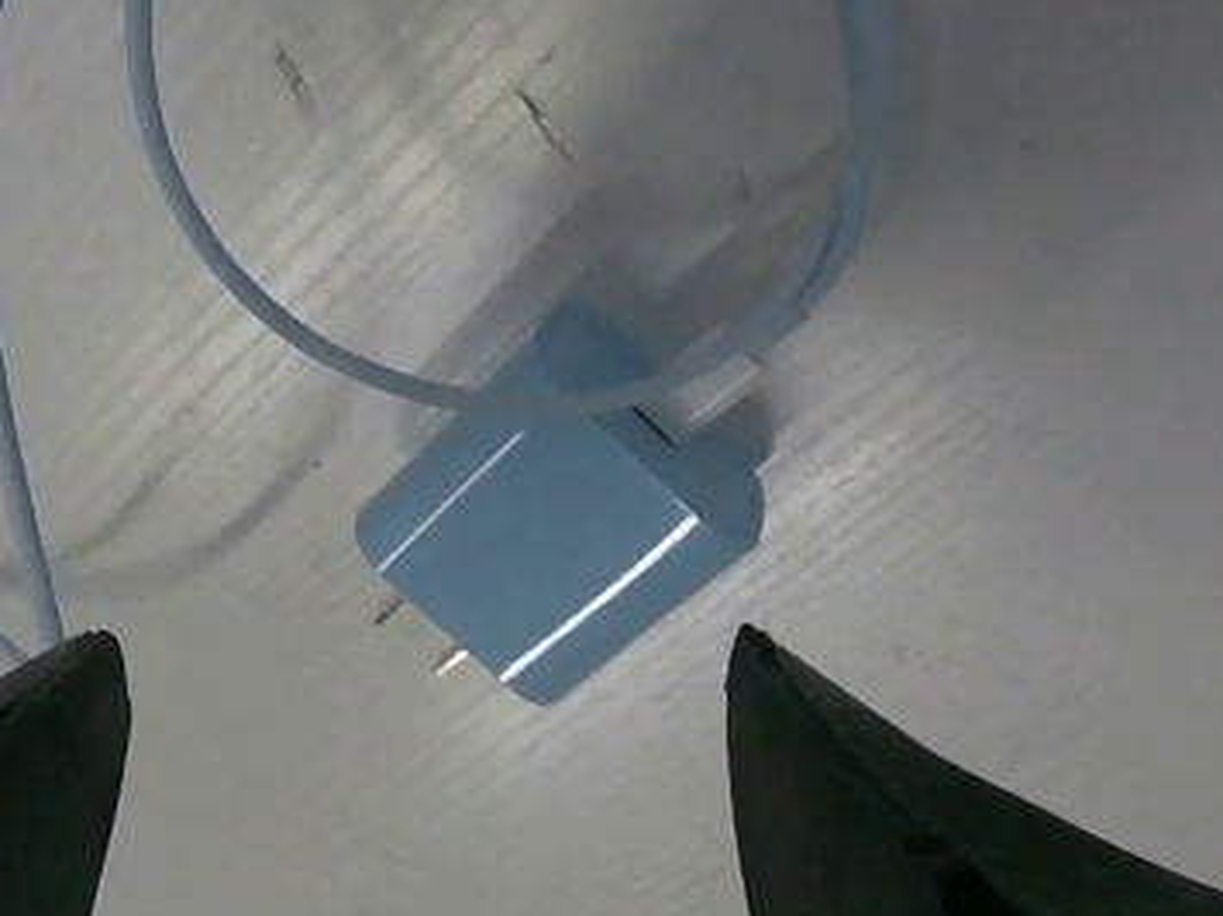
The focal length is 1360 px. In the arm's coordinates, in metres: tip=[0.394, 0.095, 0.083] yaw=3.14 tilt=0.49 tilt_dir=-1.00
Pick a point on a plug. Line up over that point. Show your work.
Plug: at (546, 538)
Where the gripper would land: (518, 510)
Gap right in the image ≈ 0.004 m
Gap up in the image ≈ -0.004 m
Image right, in the arm's axes = (cos(yaw), sin(yaw)) = (cos(3.14), sin(3.14)) = (-1.000, 0.002)
Image up, in the arm's axes = (-sin(yaw), cos(yaw)) = (-0.002, -1.000)
Move = gap right × image right + gap up × image up = 0.004 × (-1.000, 0.002) + (-0.004) × (-0.002, -1.000) = (-0.004, 0.004) m
Target = tip + move = (0.394, 0.095) + (-0.004, 0.004) = (0.390, 0.099) m
Length of the move = √((-0.004)² + 0.004²) = 0.006 m
Already lined up (within 0.02 m)? 0.006 < 0.02, so yes
